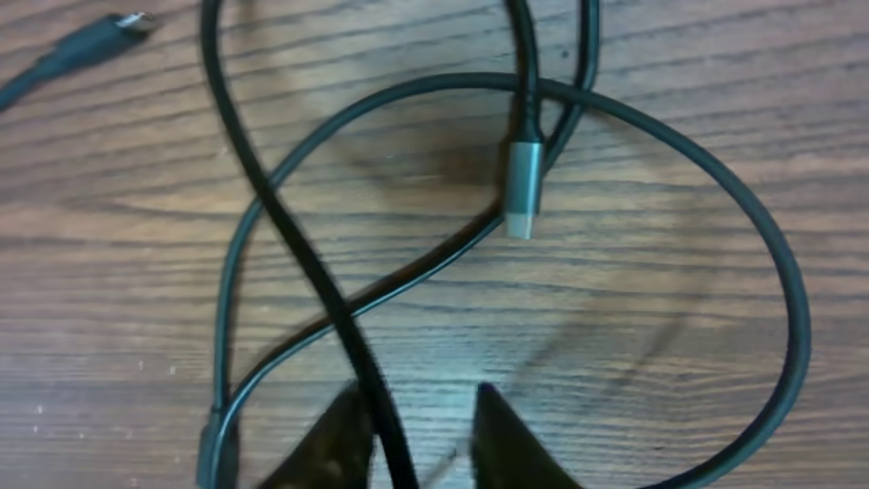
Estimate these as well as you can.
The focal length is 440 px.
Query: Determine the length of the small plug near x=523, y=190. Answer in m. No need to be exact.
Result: 0.03 meters.
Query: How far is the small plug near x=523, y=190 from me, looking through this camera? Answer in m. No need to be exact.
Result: 0.13 meters.
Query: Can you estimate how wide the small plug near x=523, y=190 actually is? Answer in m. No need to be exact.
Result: 0.01 meters.
